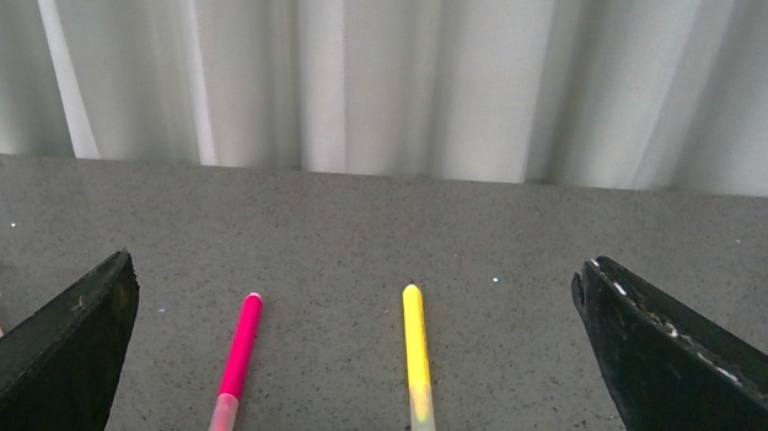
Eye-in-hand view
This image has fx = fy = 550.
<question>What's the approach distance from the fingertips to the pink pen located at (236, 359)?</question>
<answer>21.5 centimeters</answer>
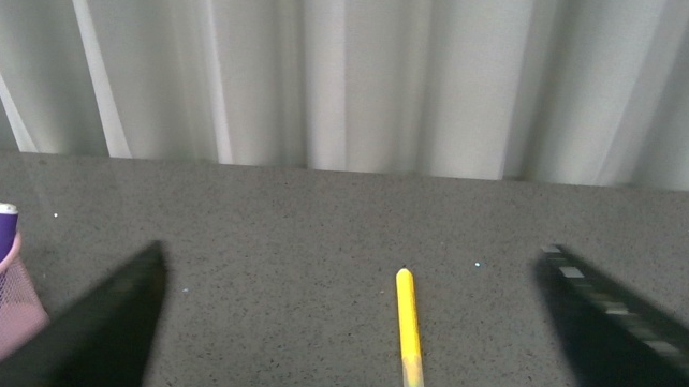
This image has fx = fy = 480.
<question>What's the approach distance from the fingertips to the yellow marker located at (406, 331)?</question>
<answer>22.0 centimeters</answer>
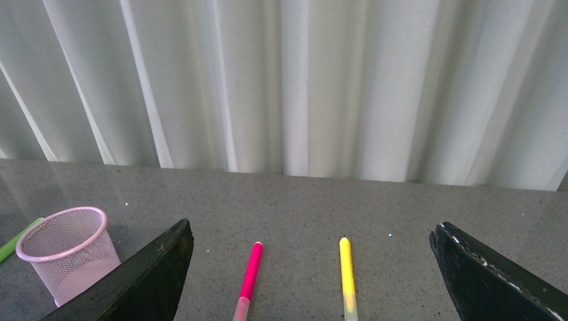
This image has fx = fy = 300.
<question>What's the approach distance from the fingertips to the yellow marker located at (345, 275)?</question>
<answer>22.2 centimeters</answer>
